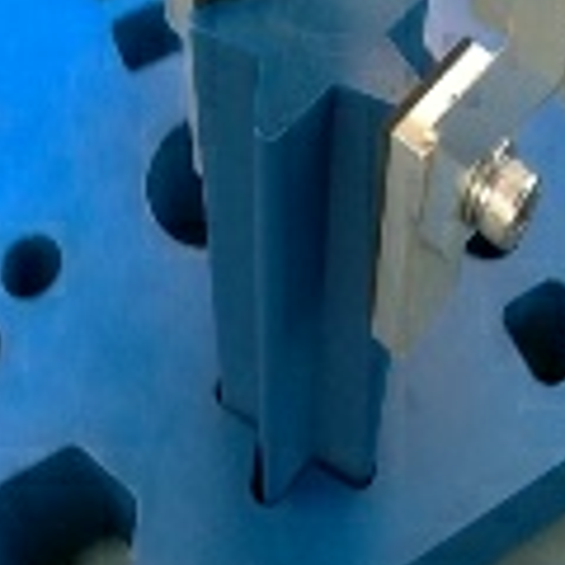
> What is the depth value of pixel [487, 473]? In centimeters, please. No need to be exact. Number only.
18
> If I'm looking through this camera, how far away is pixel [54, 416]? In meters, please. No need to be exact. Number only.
0.19
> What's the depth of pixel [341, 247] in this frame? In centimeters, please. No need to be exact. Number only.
13
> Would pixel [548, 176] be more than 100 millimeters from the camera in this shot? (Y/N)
Y.
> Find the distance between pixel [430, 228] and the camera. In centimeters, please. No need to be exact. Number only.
11
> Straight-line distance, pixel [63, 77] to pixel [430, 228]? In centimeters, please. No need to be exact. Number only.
18
